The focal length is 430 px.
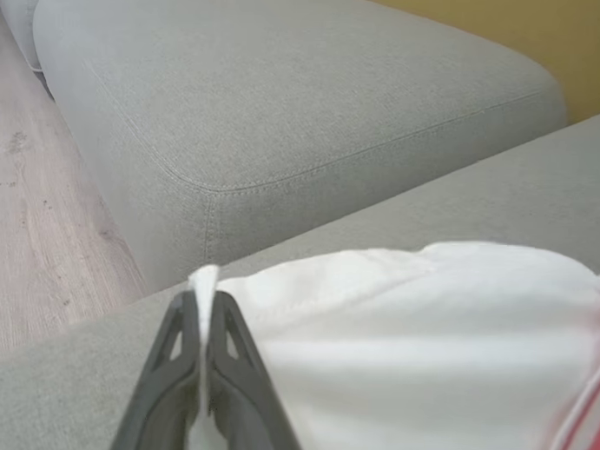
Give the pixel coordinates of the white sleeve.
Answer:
(409, 347)

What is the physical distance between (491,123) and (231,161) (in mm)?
311

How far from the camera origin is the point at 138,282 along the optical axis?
2.408 ft

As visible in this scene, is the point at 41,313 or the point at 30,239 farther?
the point at 30,239

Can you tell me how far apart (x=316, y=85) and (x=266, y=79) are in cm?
5.9

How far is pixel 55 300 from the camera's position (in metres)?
0.69

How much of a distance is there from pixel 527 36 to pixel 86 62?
665 millimetres

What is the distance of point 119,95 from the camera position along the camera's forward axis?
21.91 inches

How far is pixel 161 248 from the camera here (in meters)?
0.44

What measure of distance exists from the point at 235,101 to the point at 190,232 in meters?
0.16

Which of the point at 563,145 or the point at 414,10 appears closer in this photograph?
the point at 563,145

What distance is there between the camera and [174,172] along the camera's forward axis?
0.43 metres

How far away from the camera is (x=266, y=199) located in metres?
0.41

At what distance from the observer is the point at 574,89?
26.92 inches

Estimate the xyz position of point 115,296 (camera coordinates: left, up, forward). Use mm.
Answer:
(323, -125, 702)

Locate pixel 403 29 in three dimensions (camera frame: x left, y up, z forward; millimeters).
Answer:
(-141, 276, 678)

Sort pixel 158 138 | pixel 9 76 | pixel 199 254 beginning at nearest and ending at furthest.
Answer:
pixel 199 254 < pixel 158 138 < pixel 9 76

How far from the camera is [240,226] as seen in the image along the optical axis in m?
0.41
